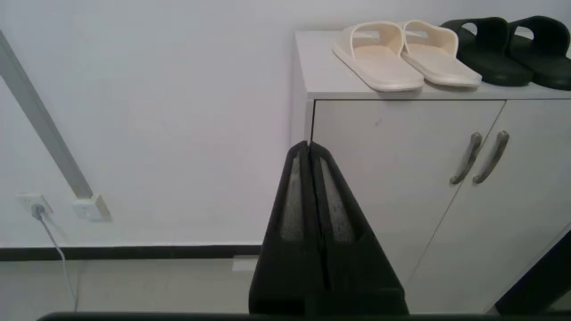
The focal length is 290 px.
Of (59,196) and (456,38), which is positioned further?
(59,196)

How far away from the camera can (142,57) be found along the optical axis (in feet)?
1.531

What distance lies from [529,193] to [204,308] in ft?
2.255

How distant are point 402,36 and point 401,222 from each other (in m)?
0.243

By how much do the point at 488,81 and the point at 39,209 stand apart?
870 millimetres

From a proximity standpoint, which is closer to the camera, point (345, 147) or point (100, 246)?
point (345, 147)

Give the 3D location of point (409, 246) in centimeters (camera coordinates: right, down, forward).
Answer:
(19.9, 12.7, 44.7)

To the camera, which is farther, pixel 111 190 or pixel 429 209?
pixel 111 190

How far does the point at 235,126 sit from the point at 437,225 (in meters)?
0.374

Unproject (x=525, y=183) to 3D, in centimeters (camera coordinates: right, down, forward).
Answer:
(31.8, 2.5, 37.1)

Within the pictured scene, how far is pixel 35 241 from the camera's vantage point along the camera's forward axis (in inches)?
28.84

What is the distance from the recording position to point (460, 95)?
11.27 inches

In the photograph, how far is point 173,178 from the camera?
62.3 centimetres

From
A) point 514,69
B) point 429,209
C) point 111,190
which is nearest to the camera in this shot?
point 514,69

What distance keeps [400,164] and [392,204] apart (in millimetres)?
69

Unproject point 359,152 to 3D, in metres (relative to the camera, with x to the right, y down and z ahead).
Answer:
(0.086, -0.014, 0.319)

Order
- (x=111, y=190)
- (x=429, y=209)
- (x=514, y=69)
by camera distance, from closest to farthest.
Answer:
1. (x=514, y=69)
2. (x=429, y=209)
3. (x=111, y=190)

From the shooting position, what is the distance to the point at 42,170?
23.46 inches

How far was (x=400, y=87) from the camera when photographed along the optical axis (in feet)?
0.866

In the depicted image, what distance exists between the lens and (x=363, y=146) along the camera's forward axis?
31.5 centimetres

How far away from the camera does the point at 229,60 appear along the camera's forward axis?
1.562 ft

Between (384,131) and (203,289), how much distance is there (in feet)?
2.088

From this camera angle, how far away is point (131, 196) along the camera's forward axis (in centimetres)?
65.0
